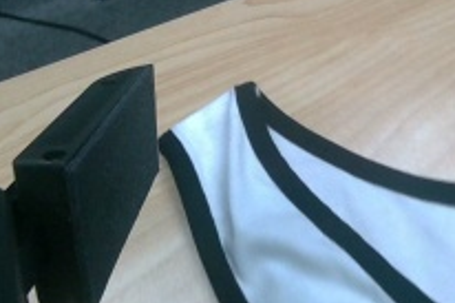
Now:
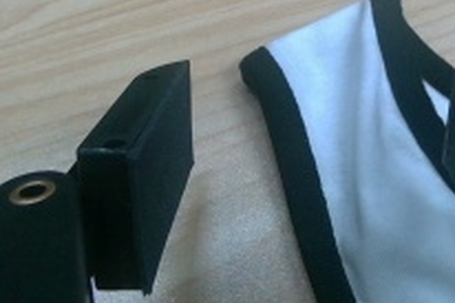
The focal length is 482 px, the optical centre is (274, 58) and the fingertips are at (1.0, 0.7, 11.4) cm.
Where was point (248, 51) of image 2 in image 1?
[161, 134]
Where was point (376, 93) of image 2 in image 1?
[241, 150]
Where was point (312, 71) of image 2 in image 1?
[204, 141]
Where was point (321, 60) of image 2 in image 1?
[208, 133]
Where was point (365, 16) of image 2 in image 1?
[232, 100]
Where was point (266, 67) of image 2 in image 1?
[173, 145]
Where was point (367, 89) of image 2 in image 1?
[233, 149]
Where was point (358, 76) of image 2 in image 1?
[228, 140]
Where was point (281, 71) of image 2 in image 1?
[183, 147]
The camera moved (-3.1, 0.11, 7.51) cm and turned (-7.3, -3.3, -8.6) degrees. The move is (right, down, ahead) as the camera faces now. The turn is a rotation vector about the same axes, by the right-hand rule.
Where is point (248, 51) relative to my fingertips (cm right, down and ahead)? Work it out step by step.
Same point in image 1: (161, 134)
Lens distortion: small
Corrected for the turn = (161, 134) rotated by (7.3, 3.3, 8.6) degrees = (186, 56)
Shift in x = 186 − 248 = -62 px
Pixels from centre = 186 − 274 = -88 px
Depth = (focal length × move right − pixels from centre × move ahead) ÷ shift = (482 × (-3.1) − (-88) × 7.51) ÷ (-62) = (-1494.2 − (-660.88)) ÷ (-62) = -833.32 ÷ (-62) = 13.4 cm
Right of the camera = (x − centre x) × depth ÷ focal length = (248 − 274) × 13.4 ÷ 482 = -0.7 cm
Down from the camera = (y − centre y) × depth ÷ focal length = (51 − 58) × 13.4 ÷ 482 = -0.2 cm
From the fingertips = (right, down, depth) − fingertips = (-0.7, -0.2, 13.4) − (1.0, 0.7, 11.4) = (-1.7, -0.9, 2.0) cm
Between the fingers? no
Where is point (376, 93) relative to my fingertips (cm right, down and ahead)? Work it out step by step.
Same point in image 1: (241, 150)
Lens distortion: small
Corrected for the turn = (241, 150) rotated by (7.3, 3.3, 8.6) degrees = (260, 84)
Shift in x = 260 − 376 = -116 px
Pixels from centre = 260 − 274 = -14 px
Depth = (focal length × move right − pixels from centre × move ahead) ÷ shift = (482 × (-3.1) − (-14) × 7.51) ÷ (-116) = (-1494.2 − (-105.14)) ÷ (-116) = -1389.06 ÷ (-116) = 12.0 cm
Right of the camera = (x − centre x) × depth ÷ focal length = (376 − 274) × 12.0 ÷ 482 = 2.5 cm
Down from the camera = (y − centre y) × depth ÷ focal length = (93 − 58) × 12.0 ÷ 482 = 0.9 cm
From the fingertips = (right, down, depth) − fingertips = (2.5, 0.9, 12.0) − (1.0, 0.7, 11.4) = (1.5, 0.2, 0.6) cm
Between the fingers? yes
